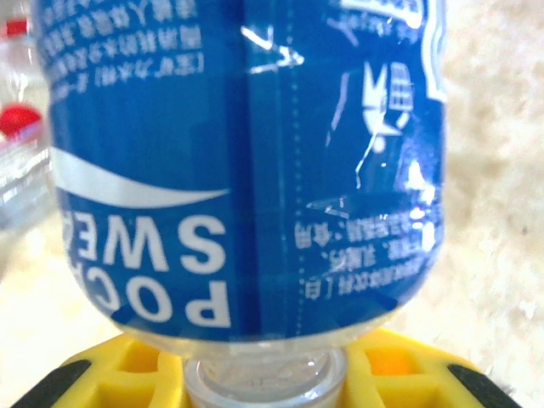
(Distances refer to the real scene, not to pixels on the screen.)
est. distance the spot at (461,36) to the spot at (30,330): 53.5 cm
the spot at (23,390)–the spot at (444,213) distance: 35.5 cm
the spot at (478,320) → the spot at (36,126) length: 39.0 cm
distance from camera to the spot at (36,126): 27.5 cm
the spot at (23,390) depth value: 22.8 cm
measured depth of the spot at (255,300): 5.5 cm
